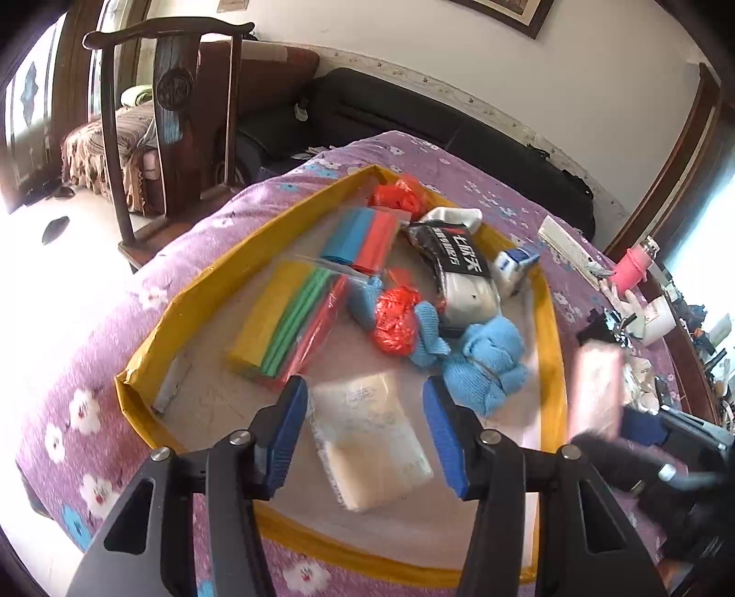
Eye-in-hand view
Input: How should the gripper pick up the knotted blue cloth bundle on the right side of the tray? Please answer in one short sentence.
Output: It should close gently around the middle of the bundle and lift it straight up.
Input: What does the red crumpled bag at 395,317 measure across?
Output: Around 26 mm across.
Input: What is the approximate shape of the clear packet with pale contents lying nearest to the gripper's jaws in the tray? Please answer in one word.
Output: Rectangular
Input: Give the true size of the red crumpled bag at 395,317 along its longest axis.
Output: Around 45 mm long.
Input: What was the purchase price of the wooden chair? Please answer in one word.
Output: Unknown
